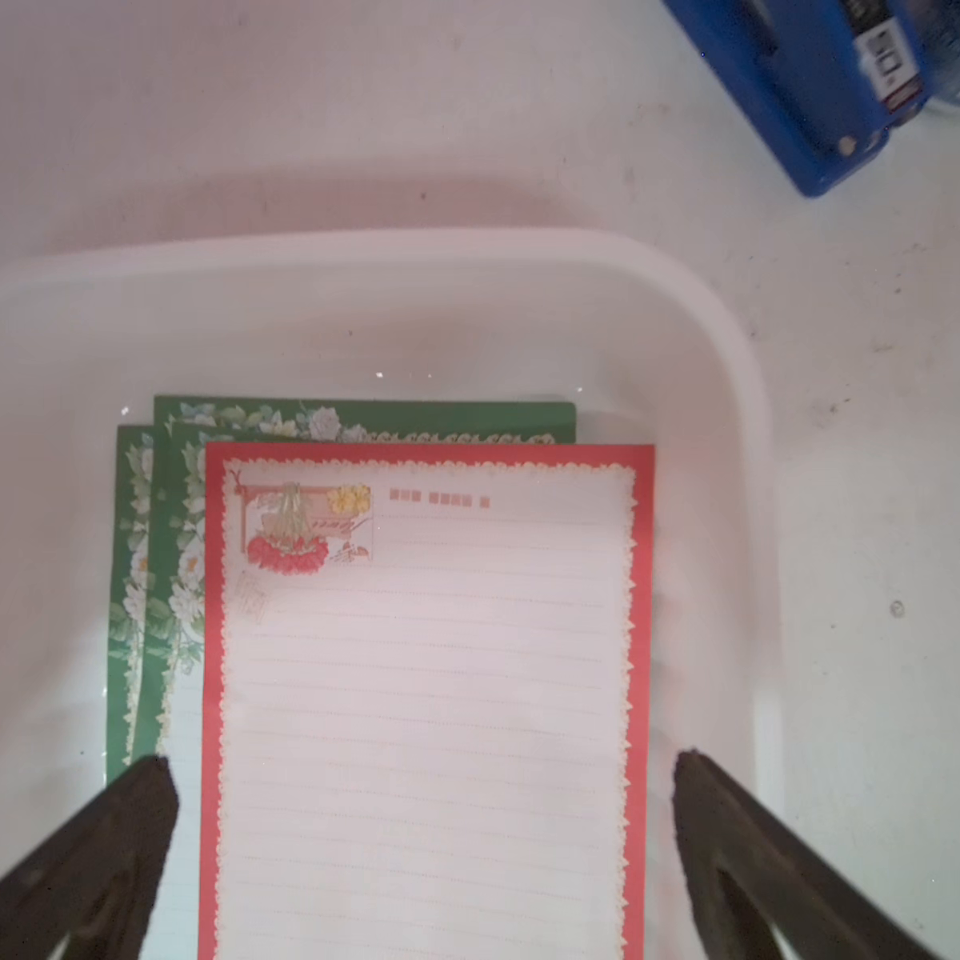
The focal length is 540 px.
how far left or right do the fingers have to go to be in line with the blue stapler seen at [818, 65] right: 132 mm
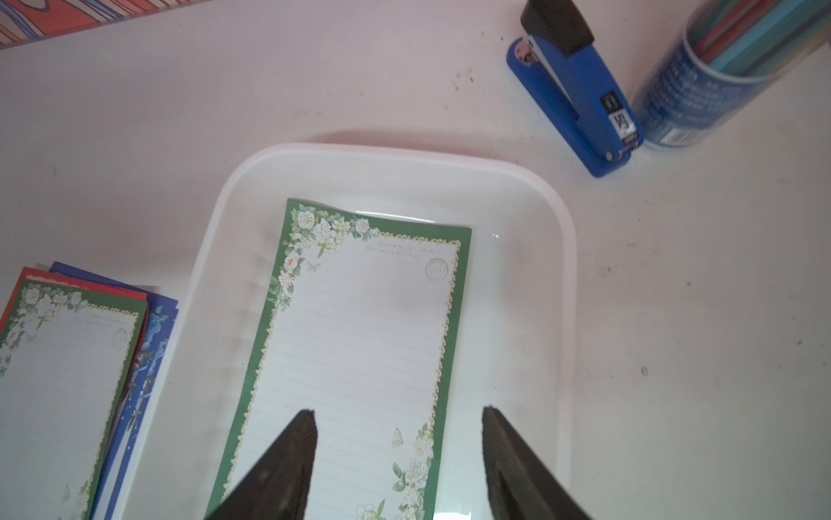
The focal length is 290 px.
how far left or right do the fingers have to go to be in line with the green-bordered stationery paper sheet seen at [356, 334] left: 41 mm
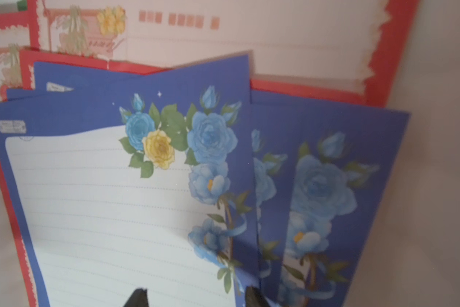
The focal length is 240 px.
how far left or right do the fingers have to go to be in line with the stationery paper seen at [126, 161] left: 35 mm
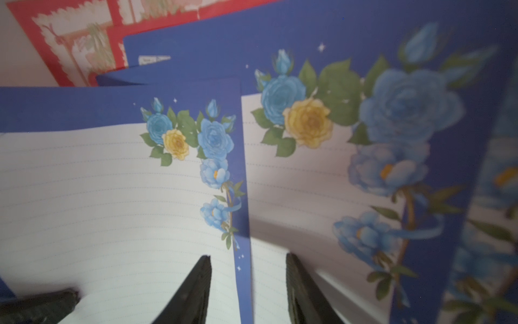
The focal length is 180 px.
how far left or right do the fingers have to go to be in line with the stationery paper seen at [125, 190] left: 88 mm
